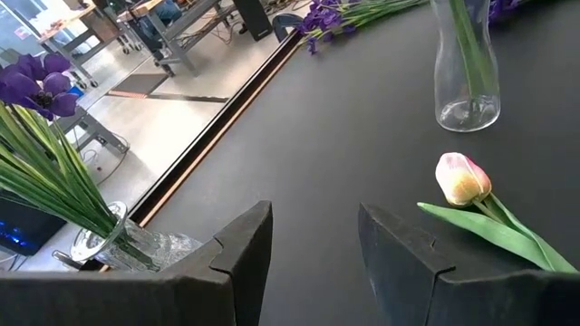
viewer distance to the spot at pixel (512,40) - 35.9 centimetres
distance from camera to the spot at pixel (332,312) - 23.9 centimetres
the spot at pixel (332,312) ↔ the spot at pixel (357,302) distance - 2.3 centimetres
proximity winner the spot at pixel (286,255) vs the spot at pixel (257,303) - the spot at pixel (257,303)
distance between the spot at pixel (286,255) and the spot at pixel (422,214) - 13.4 centimetres
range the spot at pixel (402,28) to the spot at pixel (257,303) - 52.6 centimetres
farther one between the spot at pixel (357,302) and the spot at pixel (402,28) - the spot at pixel (402,28)
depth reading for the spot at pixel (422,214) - 26.1 centimetres
